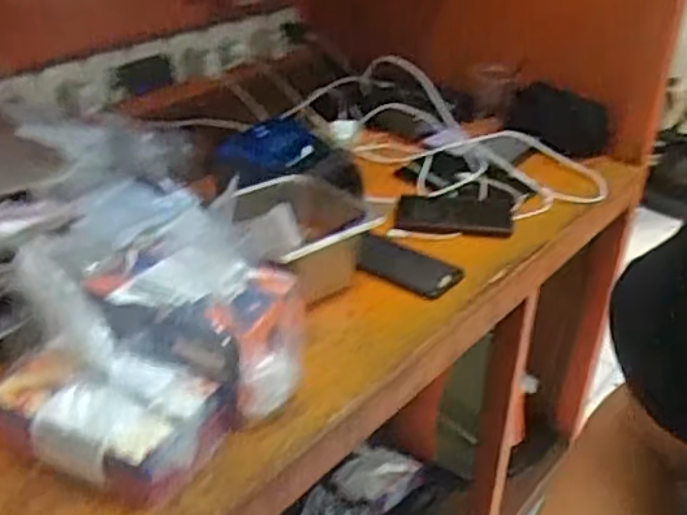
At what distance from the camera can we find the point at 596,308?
1.545m

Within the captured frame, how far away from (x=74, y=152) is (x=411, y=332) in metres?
0.618

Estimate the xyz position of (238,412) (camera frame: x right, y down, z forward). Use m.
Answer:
(-0.097, 0.151, 0.710)

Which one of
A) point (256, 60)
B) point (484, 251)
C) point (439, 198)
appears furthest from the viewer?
point (256, 60)

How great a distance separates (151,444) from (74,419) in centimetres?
7.3

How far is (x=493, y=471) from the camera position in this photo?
5.109ft

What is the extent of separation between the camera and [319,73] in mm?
1544

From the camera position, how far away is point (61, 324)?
2.288 feet

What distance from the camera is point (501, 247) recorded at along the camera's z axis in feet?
3.381

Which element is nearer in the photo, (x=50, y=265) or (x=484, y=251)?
(x=50, y=265)

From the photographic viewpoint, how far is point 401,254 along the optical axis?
1.009m

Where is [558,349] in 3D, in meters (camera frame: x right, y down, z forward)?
(0.475, 0.201, 1.567)

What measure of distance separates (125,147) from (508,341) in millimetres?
798

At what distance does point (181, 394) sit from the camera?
0.686 meters

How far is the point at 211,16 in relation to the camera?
1.675 m

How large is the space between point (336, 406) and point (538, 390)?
93.0cm

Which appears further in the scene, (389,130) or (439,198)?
(389,130)

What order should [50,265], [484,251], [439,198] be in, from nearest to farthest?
1. [50,265]
2. [484,251]
3. [439,198]

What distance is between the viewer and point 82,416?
25.66 inches

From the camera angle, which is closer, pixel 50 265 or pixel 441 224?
pixel 50 265

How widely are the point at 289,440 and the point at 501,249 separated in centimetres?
45.4

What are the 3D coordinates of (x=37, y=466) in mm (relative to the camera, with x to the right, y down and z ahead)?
(-281, 196, 699)

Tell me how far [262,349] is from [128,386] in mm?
125
